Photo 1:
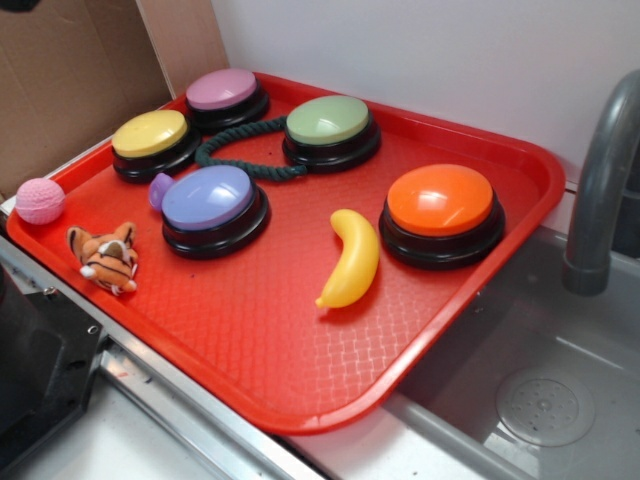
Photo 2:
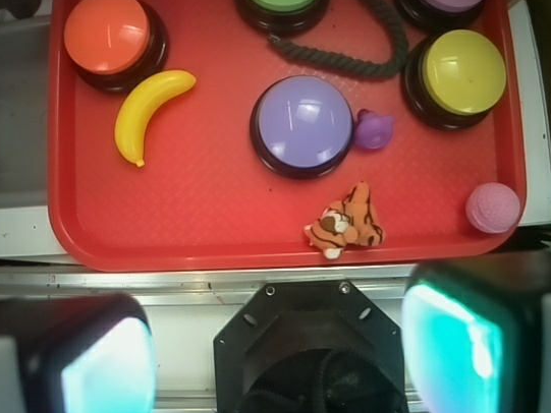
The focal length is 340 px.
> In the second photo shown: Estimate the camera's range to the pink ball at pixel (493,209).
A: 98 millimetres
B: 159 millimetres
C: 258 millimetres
C
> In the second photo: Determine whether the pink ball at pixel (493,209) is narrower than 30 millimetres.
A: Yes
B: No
B
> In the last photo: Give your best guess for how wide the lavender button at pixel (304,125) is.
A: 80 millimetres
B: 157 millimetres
A
